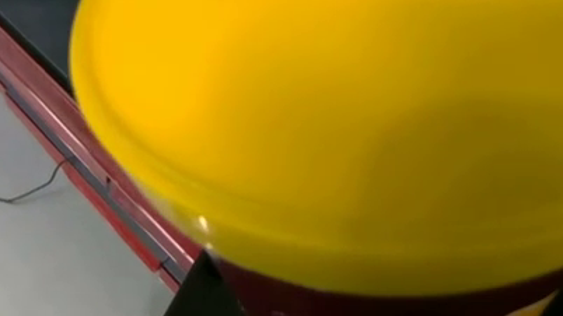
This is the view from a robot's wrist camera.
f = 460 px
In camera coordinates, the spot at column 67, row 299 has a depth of 1.24 meters.
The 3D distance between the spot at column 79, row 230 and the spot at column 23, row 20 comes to 0.95 meters.
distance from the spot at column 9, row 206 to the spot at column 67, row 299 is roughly 0.37 meters
